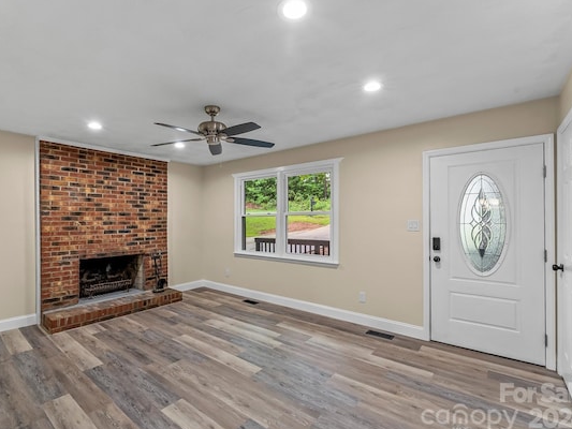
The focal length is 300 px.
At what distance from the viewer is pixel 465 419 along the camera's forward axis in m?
2.19

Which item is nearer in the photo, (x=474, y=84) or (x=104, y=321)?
(x=474, y=84)

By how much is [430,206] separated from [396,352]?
1.64m

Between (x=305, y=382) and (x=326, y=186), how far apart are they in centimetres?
271

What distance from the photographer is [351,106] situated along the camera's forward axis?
9.99 feet

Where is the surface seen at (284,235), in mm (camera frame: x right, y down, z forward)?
(-35, 346, 4931)

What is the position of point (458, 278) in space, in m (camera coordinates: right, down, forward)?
(1.85, 0.69, 3.37)

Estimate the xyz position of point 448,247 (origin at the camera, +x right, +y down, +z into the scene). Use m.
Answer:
(1.77, 0.36, 3.42)

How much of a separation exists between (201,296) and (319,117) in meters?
3.66

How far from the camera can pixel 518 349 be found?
120 inches

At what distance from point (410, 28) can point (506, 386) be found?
9.37 feet

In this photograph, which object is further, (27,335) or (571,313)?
(27,335)

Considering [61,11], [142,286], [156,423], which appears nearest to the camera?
[61,11]

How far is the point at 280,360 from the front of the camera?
2963mm

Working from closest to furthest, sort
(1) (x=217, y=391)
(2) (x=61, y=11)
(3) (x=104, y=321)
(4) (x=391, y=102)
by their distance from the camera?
(2) (x=61, y=11) → (1) (x=217, y=391) → (4) (x=391, y=102) → (3) (x=104, y=321)

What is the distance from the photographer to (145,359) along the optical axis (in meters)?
2.89

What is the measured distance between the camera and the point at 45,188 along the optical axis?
3.86 metres

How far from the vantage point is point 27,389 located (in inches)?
91.5

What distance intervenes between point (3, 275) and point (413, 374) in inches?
189

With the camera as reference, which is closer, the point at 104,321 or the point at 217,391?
the point at 217,391

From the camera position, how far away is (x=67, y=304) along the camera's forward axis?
158 inches

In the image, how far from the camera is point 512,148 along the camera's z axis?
3098 millimetres

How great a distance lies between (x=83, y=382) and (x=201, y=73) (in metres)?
2.76
